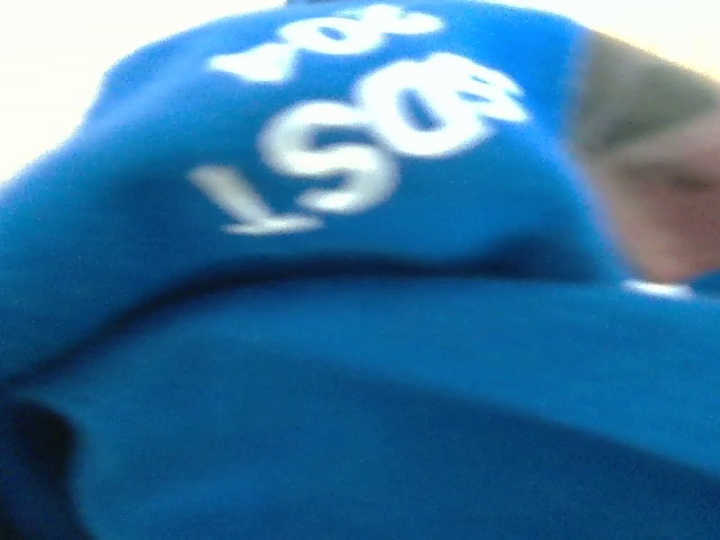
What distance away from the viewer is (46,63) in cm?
12.2

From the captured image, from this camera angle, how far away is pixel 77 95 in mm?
124

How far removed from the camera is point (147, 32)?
12.8 cm

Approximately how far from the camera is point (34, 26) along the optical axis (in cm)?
12.2

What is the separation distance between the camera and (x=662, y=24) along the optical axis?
179 millimetres
